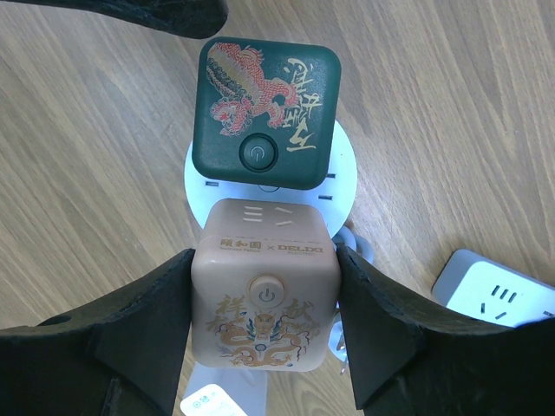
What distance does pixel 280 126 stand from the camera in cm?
13.3

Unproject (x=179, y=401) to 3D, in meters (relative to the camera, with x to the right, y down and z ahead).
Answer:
(-0.081, 0.157, 0.278)

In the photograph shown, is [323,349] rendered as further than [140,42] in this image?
No

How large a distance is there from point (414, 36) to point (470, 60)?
38mm

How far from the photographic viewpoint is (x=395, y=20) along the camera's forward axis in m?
0.20

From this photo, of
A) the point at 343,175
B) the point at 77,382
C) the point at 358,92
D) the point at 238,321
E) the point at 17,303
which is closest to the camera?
the point at 77,382

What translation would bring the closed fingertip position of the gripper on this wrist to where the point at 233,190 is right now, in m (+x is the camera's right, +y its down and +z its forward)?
(-0.020, -0.031, 0.044)

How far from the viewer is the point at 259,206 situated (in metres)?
0.16

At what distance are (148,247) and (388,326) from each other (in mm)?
203

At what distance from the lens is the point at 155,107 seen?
0.714 feet

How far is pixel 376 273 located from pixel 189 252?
74 mm

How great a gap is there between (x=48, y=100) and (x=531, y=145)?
0.31 meters

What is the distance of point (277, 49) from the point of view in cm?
12.9

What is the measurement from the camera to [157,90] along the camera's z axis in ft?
0.70

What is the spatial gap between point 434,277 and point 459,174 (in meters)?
0.08

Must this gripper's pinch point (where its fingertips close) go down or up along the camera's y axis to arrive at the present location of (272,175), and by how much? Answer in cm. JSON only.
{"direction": "up", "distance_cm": 3.3}

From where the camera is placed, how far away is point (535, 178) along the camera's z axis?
0.23m

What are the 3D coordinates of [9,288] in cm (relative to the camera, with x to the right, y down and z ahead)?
(-20.1, 5.8, 25.3)

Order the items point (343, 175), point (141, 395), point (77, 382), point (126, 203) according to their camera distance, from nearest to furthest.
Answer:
point (77, 382)
point (141, 395)
point (343, 175)
point (126, 203)

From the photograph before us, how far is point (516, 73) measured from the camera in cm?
21.0

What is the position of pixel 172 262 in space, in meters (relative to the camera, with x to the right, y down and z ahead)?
(-0.039, 0.019, 0.125)

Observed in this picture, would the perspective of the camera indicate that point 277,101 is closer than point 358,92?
Yes

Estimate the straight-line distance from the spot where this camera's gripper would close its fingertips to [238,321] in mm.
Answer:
33

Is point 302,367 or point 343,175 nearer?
point 302,367

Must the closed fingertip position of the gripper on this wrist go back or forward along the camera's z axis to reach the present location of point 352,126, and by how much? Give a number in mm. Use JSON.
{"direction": "forward", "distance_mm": 71}

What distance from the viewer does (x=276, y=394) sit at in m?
0.28

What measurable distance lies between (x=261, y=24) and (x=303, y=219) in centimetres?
13.0
